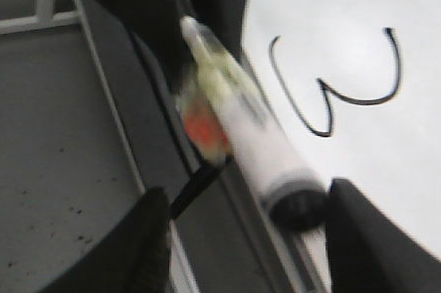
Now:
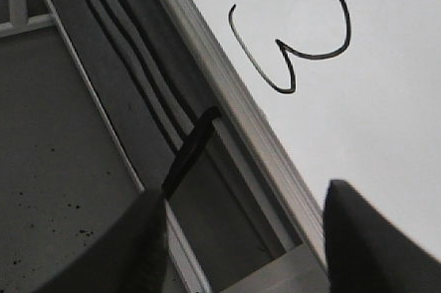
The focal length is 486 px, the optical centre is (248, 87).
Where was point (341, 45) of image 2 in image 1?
[388, 93]
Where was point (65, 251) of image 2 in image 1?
[61, 256]
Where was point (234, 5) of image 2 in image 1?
[277, 36]
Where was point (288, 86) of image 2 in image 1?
[324, 129]
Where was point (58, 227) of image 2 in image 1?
[57, 230]
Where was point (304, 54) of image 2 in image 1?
[346, 97]
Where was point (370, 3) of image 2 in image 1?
[425, 52]
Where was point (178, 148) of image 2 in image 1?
[194, 171]
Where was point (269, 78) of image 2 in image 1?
[305, 118]
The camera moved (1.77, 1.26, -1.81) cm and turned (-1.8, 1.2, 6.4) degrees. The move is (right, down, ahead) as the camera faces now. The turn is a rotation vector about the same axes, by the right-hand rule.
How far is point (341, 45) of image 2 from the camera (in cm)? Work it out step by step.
Match in image 1: (388, 93)
Lens distortion: small
With the camera's turn undone = (388, 93) rotated by (1.8, -1.2, -6.4) degrees = (376, 63)
Shift in x = 376 - 341 = 35 px
Pixels from centre = 376 - 248 = 128 px
Depth = (focal length · move right - pixels from centre · move ahead) / shift = (486 · 1.77 - 128 · (-1.81)) / 35 = (860.22 - (-231.68)) / 35 = 1091.9 / 35 = 31.2 cm
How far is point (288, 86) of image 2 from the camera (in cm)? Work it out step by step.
Match in image 1: (324, 129)
Lens distortion: small
With the camera's turn undone = (324, 129) rotated by (1.8, -1.2, -6.4) degrees = (317, 105)
Shift in x = 317 - 288 = 29 px
Pixels from centre = 317 - 248 = 69 px
Depth = (focal length · move right - pixels from centre · move ahead) / shift = (486 · 1.77 - 69 · (-1.81)) / 29 = (860.22 - (-124.89)) / 29 = 985.11 / 29 = 34.0 cm
